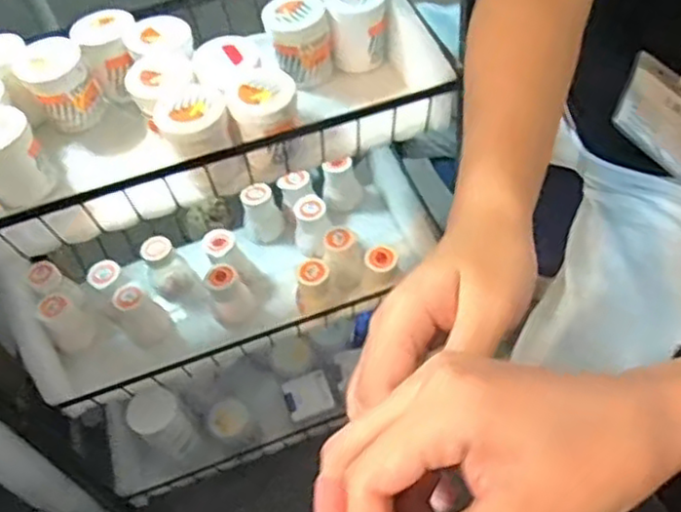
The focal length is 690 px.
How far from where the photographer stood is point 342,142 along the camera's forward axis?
595 millimetres

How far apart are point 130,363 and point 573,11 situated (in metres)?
0.590

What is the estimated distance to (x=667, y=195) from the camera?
2.068 ft

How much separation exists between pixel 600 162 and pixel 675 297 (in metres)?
0.160

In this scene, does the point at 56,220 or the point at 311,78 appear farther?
the point at 311,78

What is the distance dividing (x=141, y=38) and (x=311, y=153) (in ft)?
0.599

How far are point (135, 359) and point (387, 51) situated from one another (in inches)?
17.22

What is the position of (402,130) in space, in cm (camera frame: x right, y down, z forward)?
(5.4, -10.8, 59.6)

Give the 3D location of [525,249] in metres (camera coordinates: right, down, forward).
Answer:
(0.085, -0.003, 0.316)

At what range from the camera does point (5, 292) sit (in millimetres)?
765

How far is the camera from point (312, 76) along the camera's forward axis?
662 millimetres

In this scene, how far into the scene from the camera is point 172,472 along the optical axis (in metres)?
0.930

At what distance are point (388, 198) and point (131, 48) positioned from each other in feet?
1.224

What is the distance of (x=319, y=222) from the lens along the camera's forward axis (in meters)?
0.836

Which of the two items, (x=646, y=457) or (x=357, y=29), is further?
(x=357, y=29)

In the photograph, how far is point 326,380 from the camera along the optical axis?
0.983 m

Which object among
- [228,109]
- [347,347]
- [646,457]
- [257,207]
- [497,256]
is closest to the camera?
[646,457]

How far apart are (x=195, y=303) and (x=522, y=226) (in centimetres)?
57.5

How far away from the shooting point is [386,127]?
59.0cm

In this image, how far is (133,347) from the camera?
80.9 cm

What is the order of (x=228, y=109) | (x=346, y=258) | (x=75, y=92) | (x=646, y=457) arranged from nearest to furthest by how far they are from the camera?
(x=646, y=457), (x=228, y=109), (x=75, y=92), (x=346, y=258)

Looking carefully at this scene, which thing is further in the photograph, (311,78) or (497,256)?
(311,78)

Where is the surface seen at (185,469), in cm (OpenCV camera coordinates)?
(-20.7, 28.6, 93.8)
